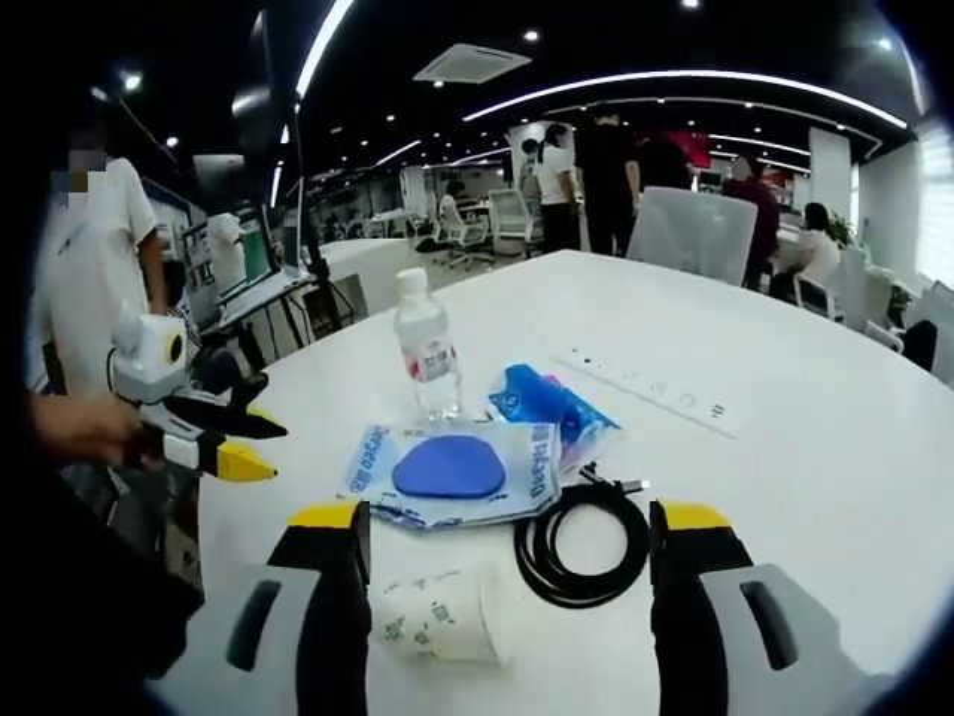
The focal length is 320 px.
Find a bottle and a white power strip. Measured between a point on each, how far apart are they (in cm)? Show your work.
Bottle: pixel (428, 354), depth ~ 32.6 cm
White power strip: pixel (661, 391), depth ~ 38.8 cm
Gap across the image ~ 29.4 cm
Depth gap = 38.8 - 32.6 = 6.2 cm
Distance = sqrt(gap across the image**2 + depth gap**2) = sqrt(29.4**2 + 6.2**2) = 30.0 cm
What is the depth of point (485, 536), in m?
0.249
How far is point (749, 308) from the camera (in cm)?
60.0
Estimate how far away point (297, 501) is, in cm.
28.2
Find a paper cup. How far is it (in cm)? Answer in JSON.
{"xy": [441, 615], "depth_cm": 13.8}
